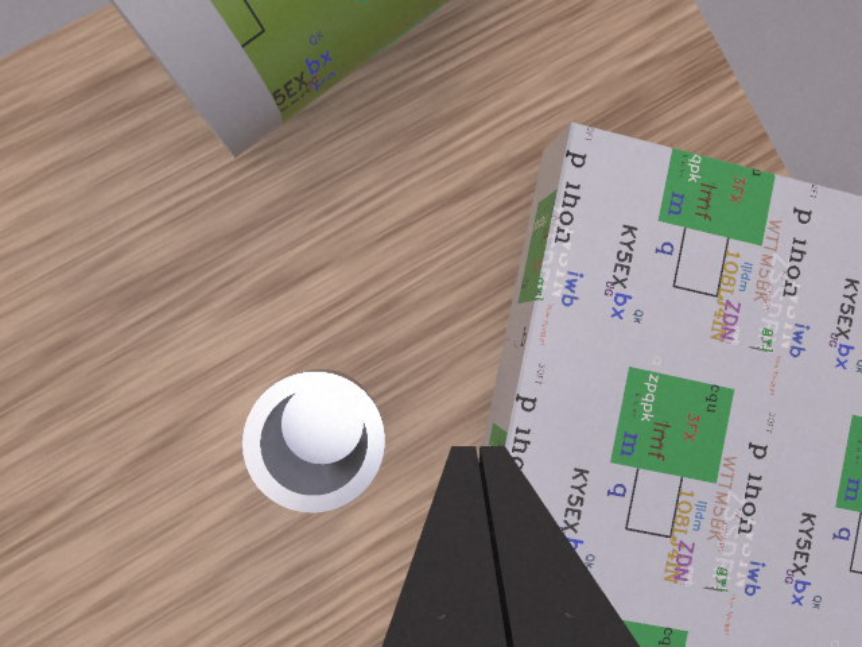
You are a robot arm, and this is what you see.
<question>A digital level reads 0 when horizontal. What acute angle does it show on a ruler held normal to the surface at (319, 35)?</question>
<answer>roughly 31°</answer>
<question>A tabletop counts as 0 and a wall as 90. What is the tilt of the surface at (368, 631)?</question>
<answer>roughly 0°</answer>
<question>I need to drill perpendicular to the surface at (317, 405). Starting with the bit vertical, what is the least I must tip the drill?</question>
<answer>roughly 0°</answer>
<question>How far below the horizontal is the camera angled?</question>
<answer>roughly 84°</answer>
